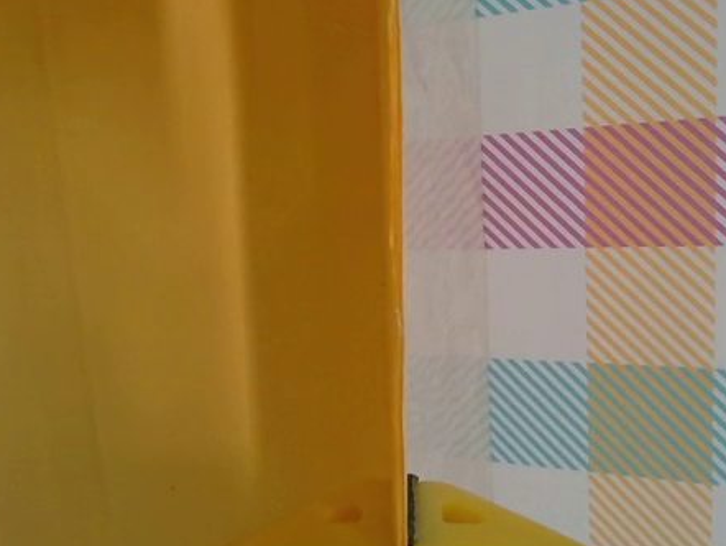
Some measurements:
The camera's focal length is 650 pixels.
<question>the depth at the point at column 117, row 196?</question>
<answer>0.128 m</answer>
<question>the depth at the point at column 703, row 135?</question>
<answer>0.428 m</answer>
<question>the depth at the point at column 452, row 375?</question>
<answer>0.434 m</answer>
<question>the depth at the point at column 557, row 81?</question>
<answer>0.463 m</answer>
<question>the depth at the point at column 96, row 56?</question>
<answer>0.125 m</answer>
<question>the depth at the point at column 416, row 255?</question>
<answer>0.373 m</answer>
